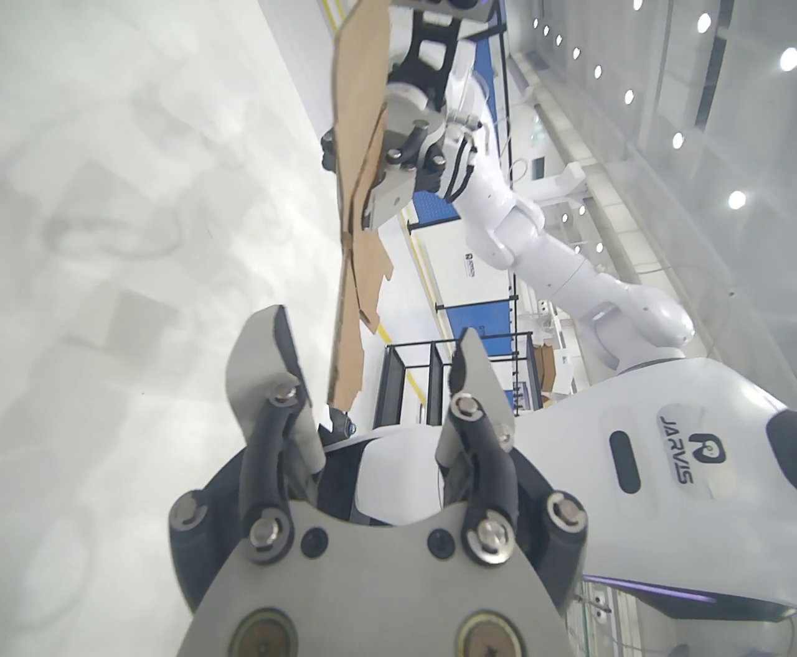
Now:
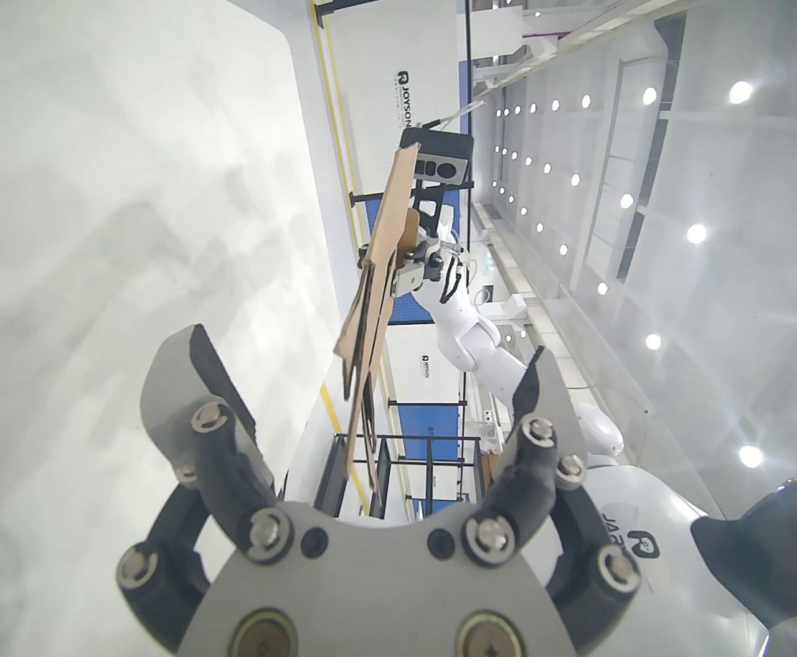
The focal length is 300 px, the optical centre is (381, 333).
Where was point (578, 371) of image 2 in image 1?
[648, 245]
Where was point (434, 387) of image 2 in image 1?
[482, 286]
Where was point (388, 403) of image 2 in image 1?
[436, 308]
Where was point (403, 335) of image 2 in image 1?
[439, 236]
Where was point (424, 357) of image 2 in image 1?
[468, 255]
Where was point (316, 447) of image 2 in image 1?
[369, 359]
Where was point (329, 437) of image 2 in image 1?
[381, 349]
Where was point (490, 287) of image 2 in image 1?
[541, 160]
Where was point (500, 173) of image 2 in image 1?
[542, 7]
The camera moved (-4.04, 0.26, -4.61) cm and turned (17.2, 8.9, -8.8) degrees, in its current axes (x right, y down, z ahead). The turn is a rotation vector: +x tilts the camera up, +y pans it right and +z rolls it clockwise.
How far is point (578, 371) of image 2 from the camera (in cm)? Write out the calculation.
Match in image 1: (648, 245)
Lens distortion: too large to triangulate
Estimated depth ≈ 507.1 cm
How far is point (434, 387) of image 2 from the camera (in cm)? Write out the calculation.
Match in image 1: (482, 286)
Lens distortion: small
With the camera's turn undone = (482, 286) rotated by (-17.2, -8.9, 8.8) degrees = (431, 389)
Shift in x = 431 − 434 = -3 px, too small to triangulate
Estimated depth ≈ 406.1 cm
